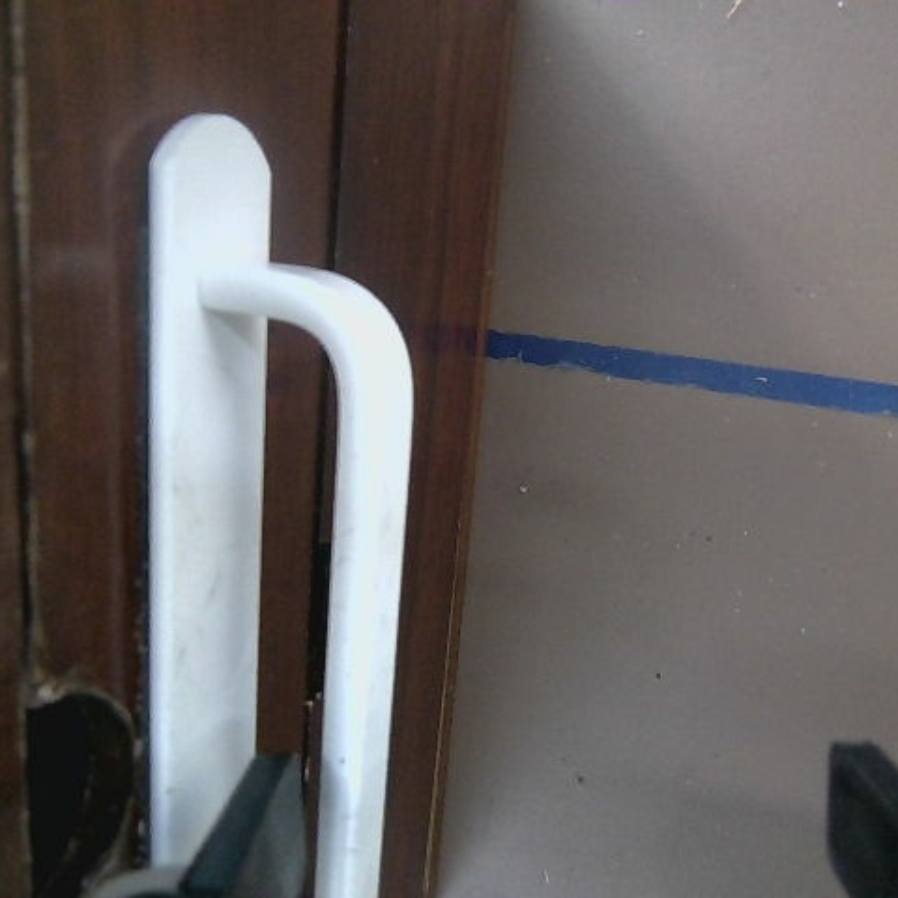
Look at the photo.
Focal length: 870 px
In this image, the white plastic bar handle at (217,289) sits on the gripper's left.
